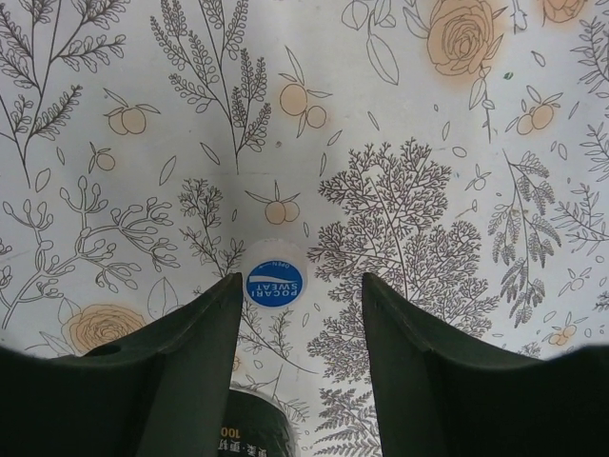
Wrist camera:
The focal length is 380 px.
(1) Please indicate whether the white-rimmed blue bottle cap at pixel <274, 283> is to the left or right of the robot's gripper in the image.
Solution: left
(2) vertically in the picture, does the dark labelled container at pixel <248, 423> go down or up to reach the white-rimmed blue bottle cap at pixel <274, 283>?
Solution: up
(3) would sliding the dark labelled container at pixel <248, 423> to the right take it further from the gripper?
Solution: no
